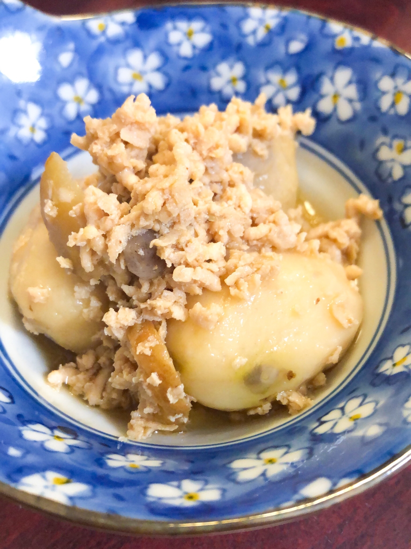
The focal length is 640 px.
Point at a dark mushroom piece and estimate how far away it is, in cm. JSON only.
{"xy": [143, 256], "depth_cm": 15.9}
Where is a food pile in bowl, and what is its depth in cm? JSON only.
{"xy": [190, 266], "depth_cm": 15.9}
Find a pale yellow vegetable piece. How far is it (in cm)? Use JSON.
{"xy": [268, 335], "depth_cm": 16.3}
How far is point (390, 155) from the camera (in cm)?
18.7
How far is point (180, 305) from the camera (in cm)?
16.2
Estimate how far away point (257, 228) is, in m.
0.168
